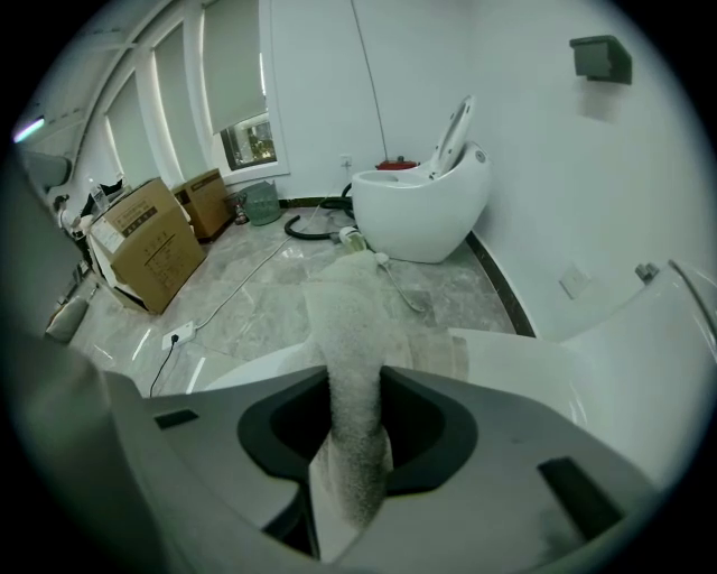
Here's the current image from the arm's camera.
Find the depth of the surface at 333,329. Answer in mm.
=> 97 millimetres
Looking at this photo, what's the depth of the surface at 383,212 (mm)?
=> 737 millimetres
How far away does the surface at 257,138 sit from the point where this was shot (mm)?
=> 1358 millimetres
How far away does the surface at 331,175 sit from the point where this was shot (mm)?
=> 1376 millimetres
